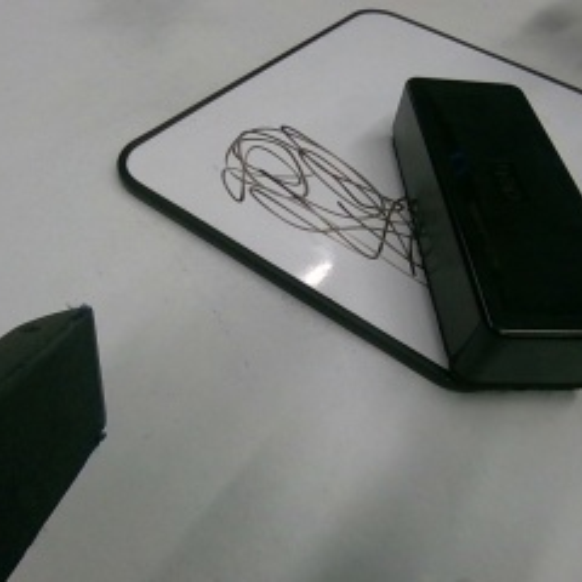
For someone facing the lens head-on, which arm, right or left, would have to reach across their body to touch the eraser?
right
If a pointer landed on the eraser when it was meant for the scribble, which direction would correct it, left or right?
left
